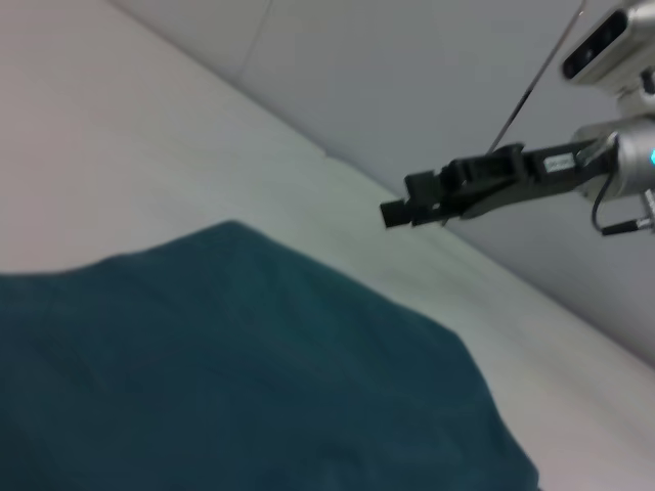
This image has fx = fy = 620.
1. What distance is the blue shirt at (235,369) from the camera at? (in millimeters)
The blue shirt at (235,369) sits about 269 millimeters away.
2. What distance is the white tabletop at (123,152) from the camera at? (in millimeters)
The white tabletop at (123,152) sits about 525 millimeters away.
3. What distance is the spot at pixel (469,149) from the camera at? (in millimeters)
The spot at pixel (469,149) sits about 812 millimeters away.
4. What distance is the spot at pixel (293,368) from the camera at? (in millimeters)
The spot at pixel (293,368) sits about 289 millimeters away.
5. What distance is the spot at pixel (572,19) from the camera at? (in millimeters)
The spot at pixel (572,19) sits about 740 millimeters away.
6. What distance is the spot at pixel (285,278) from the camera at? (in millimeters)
The spot at pixel (285,278) sits about 338 millimeters away.
